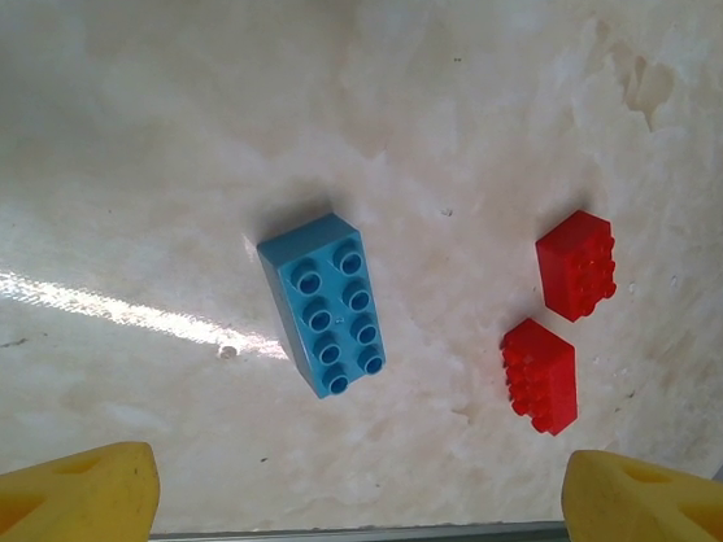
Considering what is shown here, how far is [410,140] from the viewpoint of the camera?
0.193 metres

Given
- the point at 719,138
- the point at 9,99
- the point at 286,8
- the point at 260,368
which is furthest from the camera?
the point at 719,138

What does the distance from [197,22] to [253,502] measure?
0.647 feet

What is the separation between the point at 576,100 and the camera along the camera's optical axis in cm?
22.9

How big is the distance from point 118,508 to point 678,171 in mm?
326

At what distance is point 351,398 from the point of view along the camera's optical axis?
23.5cm

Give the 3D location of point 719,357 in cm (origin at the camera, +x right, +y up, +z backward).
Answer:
(33.2, -8.0, -46.9)

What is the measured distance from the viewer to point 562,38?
210 mm

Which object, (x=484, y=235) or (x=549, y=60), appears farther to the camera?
(x=484, y=235)

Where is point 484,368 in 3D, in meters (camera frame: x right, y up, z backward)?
(0.068, -0.054, -0.281)

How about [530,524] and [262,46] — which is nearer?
[262,46]

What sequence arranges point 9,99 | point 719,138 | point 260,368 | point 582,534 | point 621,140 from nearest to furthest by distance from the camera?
point 582,534, point 9,99, point 260,368, point 621,140, point 719,138

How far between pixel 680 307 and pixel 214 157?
0.365 metres

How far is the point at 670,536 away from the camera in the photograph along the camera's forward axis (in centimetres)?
6.3

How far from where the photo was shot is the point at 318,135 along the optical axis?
17.3cm

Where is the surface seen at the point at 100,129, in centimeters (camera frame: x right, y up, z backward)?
(-7.1, 3.9, -13.9)

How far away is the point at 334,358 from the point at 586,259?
0.465 ft

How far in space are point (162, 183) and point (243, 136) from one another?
0.028m

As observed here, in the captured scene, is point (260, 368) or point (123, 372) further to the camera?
point (260, 368)

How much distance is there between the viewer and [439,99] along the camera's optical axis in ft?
0.629

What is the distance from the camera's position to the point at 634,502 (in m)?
0.071

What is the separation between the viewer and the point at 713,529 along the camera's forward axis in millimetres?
70

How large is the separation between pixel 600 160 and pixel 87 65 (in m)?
0.227
